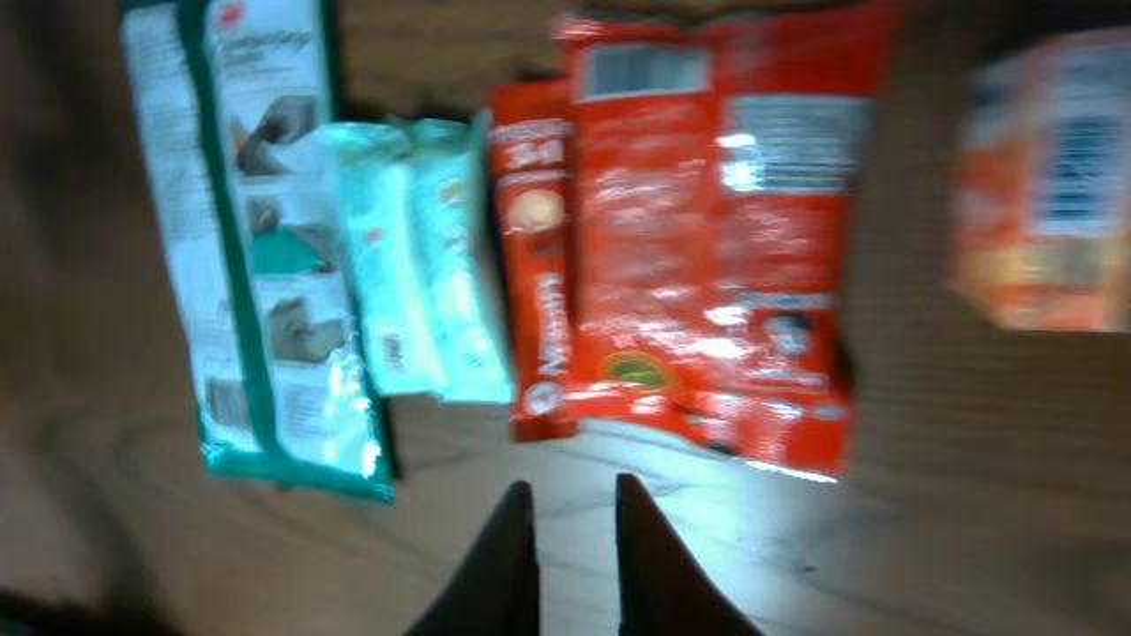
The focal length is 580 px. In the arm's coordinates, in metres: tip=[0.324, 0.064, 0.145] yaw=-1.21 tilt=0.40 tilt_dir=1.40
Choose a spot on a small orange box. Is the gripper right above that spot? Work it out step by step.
Small orange box: pixel (1043, 218)
Spot straight below the gripper: (679, 339)
Error right in the image ≈ 0.095 m
Error up in the image ≈ 0.048 m
Image right, in the arm's axes = (cos(yaw), sin(yaw)) = (cos(-1.21), sin(-1.21)) = (0.353, -0.936)
Image up, in the arm's axes = (-sin(yaw), cos(yaw)) = (0.936, 0.353)
Move = error right × image right + error up × image up = 0.095 × (0.353, -0.936) + 0.048 × (0.936, 0.353) = (0.078, -0.072) m
Goal = tip + move = (0.324, 0.064) + (0.078, -0.072) = (0.402, -0.008) m
Length of the move = √(0.078² + (-0.072)²) = 0.106 m
Lined up (within 0.02 m)? 0.106 ≥ 0.02, so no
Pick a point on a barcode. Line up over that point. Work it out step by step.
Barcode: pixel (630, 69)
Spot straight below the gripper: (679, 339)
Error right in the image ≈ -0.023 m
Error up in the image ≈ 0.093 m
Image right, in the arm's axes = (cos(yaw), sin(yaw)) = (cos(-1.21), sin(-1.21)) = (0.353, -0.936)
Image up, in the arm's axes = (-sin(yaw), cos(yaw)) = (0.936, 0.353)
Move = error right × image right + error up × image up = -0.023 × (0.353, -0.936) + 0.093 × (0.936, 0.353) = (0.079, 0.054) m
Goal = tip + move = (0.324, 0.064) + (0.079, 0.054) = (0.403, 0.118) m
Length of the move = √(0.079² + 0.054²) = 0.096 m
Lined up to begin with (within 0.02 m)? 0.096 ≥ 0.02, so no
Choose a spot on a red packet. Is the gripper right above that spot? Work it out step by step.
Red packet: pixel (532, 129)
Spot straight below the gripper: (679, 339)
Error right in the image ≈ -0.064 m
Error up in the image ≈ 0.075 m
Image right, in the arm's axes = (cos(yaw), sin(yaw)) = (cos(-1.21), sin(-1.21)) = (0.353, -0.936)
Image up, in the arm's axes = (-sin(yaw), cos(yaw)) = (0.936, 0.353)
Move = error right × image right + error up × image up = -0.064 × (0.353, -0.936) + 0.075 × (0.936, 0.353) = (0.048, 0.086) m
Goal = tip + move = (0.324, 0.064) + (0.048, 0.086) = (0.372, 0.150) m
Length of the move = √(0.048² + 0.086²) = 0.098 m
Lined up (within 0.02 m)? 0.098 ≥ 0.02, so no
